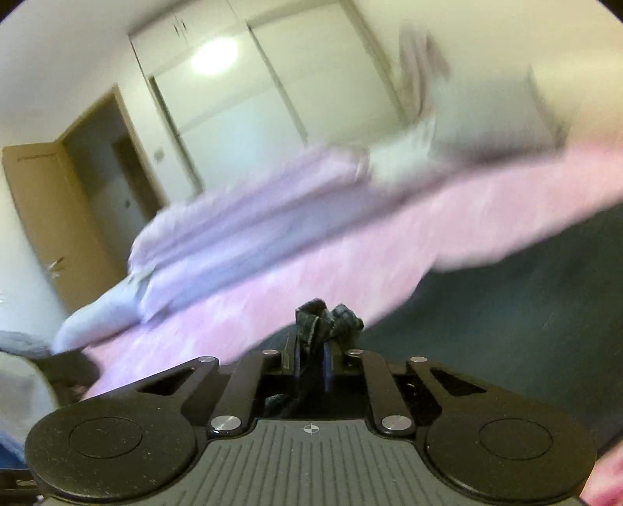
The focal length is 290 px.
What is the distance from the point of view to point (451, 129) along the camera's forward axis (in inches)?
26.52

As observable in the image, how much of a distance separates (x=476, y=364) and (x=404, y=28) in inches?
70.91

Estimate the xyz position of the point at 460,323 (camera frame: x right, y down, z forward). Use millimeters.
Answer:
(141, 54, 245)

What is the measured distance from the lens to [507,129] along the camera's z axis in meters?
0.583

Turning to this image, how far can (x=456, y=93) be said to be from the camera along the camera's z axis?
2.195 feet

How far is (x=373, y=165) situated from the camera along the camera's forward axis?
72.3cm

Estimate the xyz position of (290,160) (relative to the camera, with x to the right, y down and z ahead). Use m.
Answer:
(-0.054, -0.254, 0.663)

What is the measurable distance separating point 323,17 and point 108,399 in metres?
2.437

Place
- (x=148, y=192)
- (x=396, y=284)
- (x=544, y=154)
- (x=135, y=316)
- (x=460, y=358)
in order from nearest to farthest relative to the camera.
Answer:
(x=460, y=358) → (x=396, y=284) → (x=544, y=154) → (x=135, y=316) → (x=148, y=192)

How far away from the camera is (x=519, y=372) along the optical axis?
163 millimetres

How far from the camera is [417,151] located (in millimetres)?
702

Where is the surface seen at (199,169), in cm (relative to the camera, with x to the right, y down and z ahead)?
(-83.5, -71.2, 193.8)

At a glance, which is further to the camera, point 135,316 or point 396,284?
point 135,316

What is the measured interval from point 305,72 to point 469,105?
152.7 cm

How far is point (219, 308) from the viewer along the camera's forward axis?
0.633 meters

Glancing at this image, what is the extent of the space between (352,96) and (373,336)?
203.2 cm

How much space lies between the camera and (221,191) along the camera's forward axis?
707 millimetres

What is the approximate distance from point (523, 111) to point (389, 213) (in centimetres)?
51.0

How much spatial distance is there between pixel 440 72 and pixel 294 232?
1308 millimetres

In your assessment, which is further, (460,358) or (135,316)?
(135,316)

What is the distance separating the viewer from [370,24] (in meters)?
1.554

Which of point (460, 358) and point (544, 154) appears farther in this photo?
point (544, 154)

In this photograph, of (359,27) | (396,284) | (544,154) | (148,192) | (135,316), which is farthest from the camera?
(148,192)
